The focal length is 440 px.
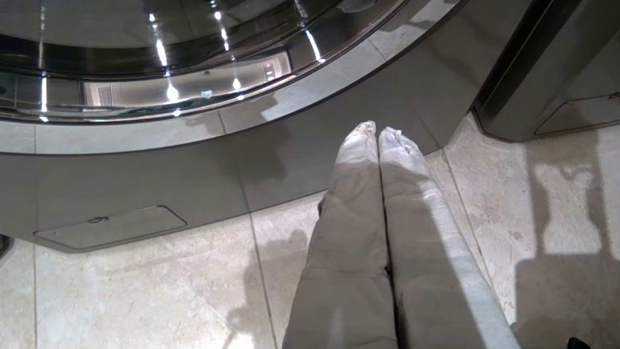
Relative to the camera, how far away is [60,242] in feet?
2.001

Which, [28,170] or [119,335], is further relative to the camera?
[119,335]

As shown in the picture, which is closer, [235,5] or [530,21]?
[235,5]

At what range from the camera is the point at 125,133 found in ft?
1.212

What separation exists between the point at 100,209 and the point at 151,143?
0.605ft

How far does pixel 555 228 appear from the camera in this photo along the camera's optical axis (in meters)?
0.675

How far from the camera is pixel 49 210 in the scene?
506mm

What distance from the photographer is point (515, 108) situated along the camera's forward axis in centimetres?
62.5

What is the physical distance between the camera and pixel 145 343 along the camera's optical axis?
65.4 centimetres

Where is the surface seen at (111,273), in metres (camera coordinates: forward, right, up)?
(0.693, -0.300, -0.150)

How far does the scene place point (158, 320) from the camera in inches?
26.14

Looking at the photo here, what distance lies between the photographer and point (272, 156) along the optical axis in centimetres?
52.2

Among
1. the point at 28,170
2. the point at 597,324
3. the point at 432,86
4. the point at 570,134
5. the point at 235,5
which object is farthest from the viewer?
the point at 570,134

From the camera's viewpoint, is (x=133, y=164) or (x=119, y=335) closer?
(x=133, y=164)

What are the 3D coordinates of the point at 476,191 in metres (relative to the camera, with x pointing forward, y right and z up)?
(0.704, 0.271, -0.027)

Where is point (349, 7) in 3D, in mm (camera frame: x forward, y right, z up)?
(329, 30, 125)

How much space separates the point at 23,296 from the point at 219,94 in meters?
0.541

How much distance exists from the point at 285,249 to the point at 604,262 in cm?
49.2

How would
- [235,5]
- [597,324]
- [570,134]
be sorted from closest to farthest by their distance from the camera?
1. [235,5]
2. [597,324]
3. [570,134]

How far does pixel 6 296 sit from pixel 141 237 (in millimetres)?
224

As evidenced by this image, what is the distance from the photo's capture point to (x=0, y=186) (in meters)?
0.427

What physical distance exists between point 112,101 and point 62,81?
0.114 feet

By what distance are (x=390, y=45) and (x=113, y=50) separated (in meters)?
0.211
